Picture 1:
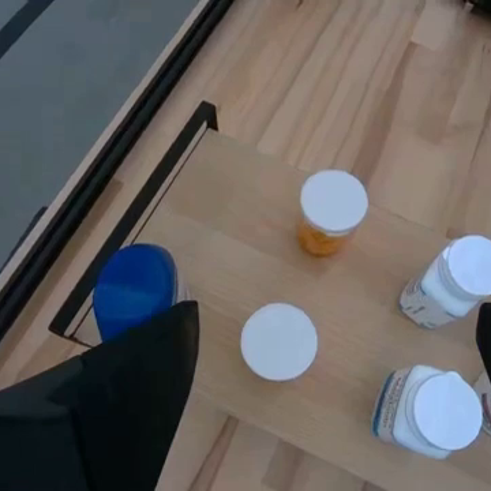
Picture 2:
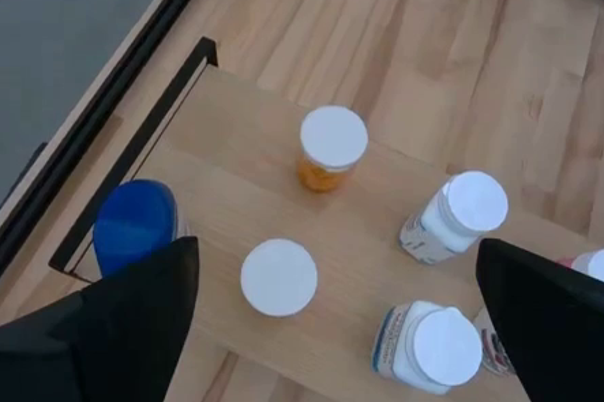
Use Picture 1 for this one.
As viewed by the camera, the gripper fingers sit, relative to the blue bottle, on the right.
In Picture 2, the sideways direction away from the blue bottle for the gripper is right.
